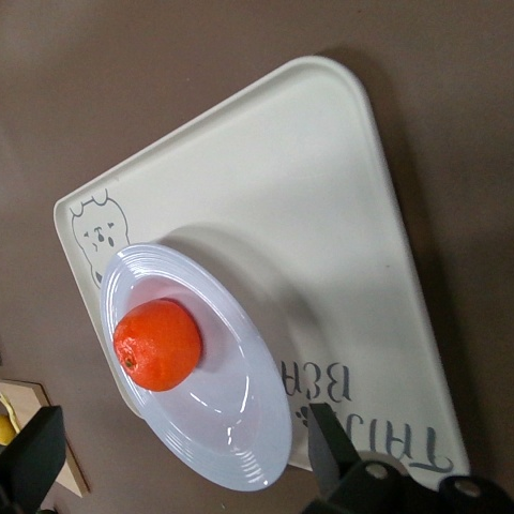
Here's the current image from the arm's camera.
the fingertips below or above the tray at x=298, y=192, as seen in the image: Below
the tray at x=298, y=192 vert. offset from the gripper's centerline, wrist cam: Up 8.9 cm
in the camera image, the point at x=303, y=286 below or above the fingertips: Above
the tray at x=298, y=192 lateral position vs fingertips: Right 6.1 cm
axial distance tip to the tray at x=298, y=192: 9.1 cm
